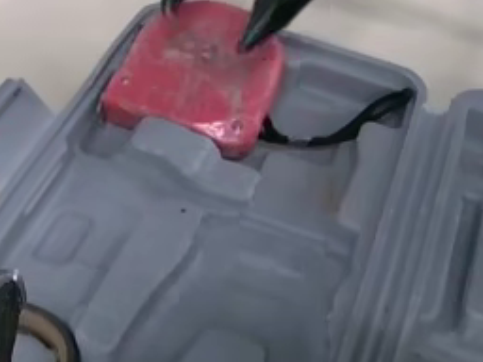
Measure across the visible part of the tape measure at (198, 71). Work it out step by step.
Physical size ≈ 5.8 cm
Endpoints: (130, 51), (277, 94)
Size in pixels = √((277 - 130)² + (94 - 51)²) = 153 px
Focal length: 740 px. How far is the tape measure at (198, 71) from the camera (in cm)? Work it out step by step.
Distance = focal length × physical size / size in pixels = 740 × 5.8 / 153 = 28.1 cm
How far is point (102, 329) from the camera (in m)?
0.219
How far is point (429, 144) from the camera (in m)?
0.265
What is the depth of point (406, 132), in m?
0.268
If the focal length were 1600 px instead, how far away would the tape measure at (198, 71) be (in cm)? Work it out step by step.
Distance = focal length × physical size / size in pixels = 1600 × 5.8 / 153 = 60.7 cm
